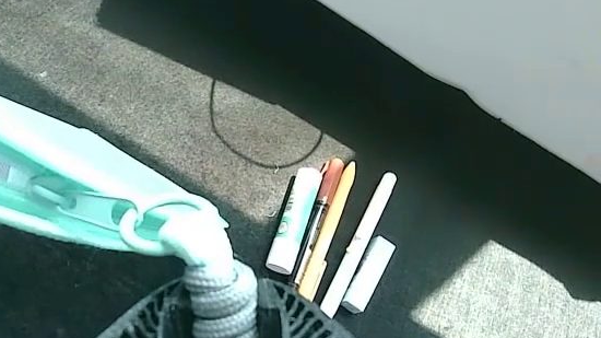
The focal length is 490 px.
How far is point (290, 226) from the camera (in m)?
0.376
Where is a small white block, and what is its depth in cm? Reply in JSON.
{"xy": [370, 272], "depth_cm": 38.5}
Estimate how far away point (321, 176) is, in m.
0.398
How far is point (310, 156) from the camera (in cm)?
41.5
